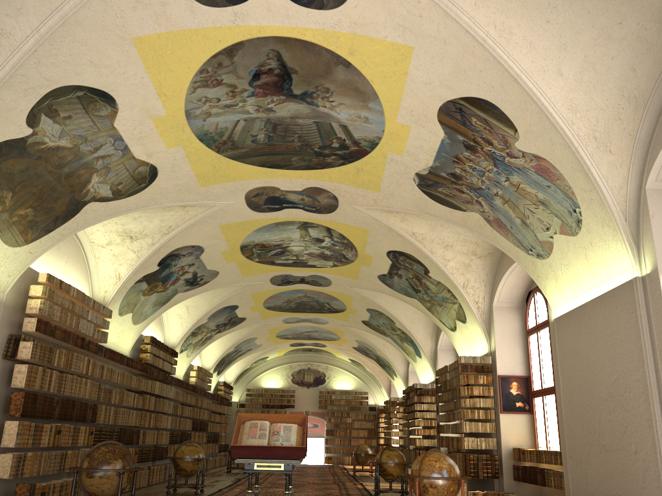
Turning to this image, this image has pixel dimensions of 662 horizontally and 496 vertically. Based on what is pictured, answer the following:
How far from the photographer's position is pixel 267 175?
1352cm

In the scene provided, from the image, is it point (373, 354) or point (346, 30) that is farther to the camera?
point (373, 354)

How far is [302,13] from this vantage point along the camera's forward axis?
8.38m

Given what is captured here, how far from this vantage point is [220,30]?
28.6 ft

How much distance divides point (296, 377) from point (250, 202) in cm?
2752

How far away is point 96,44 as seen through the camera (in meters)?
8.46

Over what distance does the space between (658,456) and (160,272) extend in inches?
536

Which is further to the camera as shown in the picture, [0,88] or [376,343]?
[376,343]

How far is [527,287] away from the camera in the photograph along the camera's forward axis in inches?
614

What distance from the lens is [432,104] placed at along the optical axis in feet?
32.0

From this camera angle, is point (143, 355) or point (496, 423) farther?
point (143, 355)

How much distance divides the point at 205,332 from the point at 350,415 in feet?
55.5

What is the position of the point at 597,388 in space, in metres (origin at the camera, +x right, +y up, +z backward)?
(4.50, -2.19, -9.70)

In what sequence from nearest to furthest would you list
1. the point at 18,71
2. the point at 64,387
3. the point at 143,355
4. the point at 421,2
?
the point at 421,2, the point at 18,71, the point at 64,387, the point at 143,355

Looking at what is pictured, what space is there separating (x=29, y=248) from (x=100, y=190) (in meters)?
1.81

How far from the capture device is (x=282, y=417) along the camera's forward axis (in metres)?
10.3

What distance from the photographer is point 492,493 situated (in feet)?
46.9

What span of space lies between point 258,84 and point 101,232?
23.8 ft

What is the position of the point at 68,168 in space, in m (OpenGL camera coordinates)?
(-4.91, 1.71, -10.72)

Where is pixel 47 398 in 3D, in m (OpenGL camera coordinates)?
(-6.04, -2.97, -12.22)

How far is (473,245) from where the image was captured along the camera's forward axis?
15303mm

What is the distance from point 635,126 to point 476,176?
3.13 metres

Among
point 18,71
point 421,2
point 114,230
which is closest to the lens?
point 421,2
